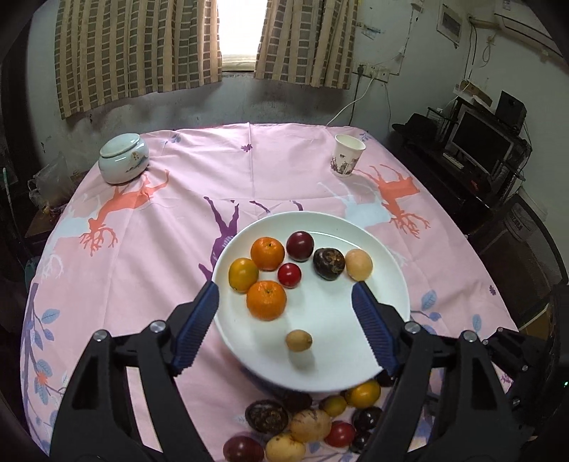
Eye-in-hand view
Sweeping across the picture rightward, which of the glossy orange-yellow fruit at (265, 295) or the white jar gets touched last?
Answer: the glossy orange-yellow fruit
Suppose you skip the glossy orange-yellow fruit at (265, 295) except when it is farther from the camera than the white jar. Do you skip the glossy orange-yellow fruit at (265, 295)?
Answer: yes
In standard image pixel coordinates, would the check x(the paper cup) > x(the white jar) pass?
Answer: yes
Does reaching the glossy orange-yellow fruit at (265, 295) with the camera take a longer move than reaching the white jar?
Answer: no
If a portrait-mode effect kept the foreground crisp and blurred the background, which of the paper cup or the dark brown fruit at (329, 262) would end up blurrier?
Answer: the paper cup
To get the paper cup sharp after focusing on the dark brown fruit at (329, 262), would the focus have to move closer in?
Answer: no
